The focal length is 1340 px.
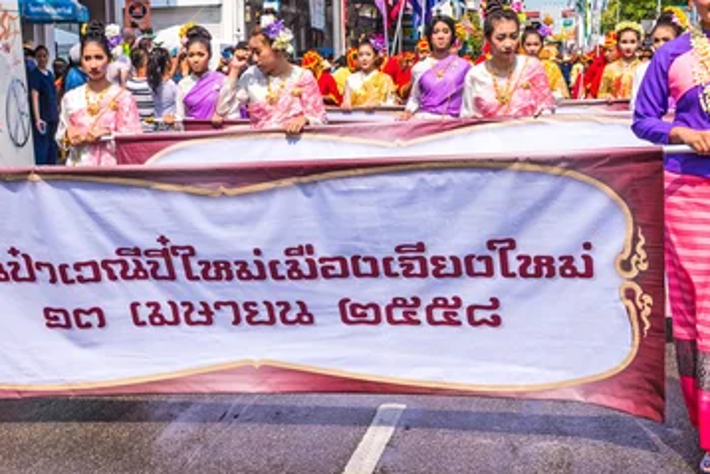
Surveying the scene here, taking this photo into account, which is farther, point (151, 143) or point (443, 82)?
point (443, 82)

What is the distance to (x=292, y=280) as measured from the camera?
5.16 m

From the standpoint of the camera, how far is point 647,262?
15.9 ft

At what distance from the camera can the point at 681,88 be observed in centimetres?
509

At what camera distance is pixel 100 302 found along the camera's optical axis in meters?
5.29

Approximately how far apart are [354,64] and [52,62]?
21.4ft

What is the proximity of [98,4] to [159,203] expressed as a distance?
19763 millimetres

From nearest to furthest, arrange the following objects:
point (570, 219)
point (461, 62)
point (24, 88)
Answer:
1. point (570, 219)
2. point (461, 62)
3. point (24, 88)

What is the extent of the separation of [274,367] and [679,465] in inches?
61.8

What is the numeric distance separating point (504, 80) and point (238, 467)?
4.54m

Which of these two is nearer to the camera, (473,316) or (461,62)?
(473,316)

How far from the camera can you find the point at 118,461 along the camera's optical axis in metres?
5.18

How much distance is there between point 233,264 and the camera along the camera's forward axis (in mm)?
5170

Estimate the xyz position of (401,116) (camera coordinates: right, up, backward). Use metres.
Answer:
(0.39, 1.02, -11.26)

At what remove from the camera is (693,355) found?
16.4ft

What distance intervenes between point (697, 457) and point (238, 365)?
5.88 ft

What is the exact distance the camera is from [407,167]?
4.96 metres

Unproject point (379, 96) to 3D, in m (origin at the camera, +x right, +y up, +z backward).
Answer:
(0.27, 1.51, -14.36)

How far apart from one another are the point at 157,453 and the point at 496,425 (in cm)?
142

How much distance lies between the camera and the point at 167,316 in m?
5.26

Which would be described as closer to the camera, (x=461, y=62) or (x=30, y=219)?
(x=30, y=219)

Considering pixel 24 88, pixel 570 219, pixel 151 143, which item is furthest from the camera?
pixel 24 88

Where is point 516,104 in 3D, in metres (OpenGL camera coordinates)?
(1.07, 0.88, -8.92)
